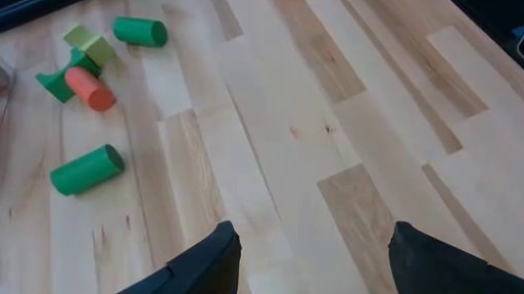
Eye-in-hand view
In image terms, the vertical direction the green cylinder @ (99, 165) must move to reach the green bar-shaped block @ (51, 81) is up.
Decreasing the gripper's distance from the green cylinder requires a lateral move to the left.
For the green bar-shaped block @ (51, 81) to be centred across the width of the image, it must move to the right.
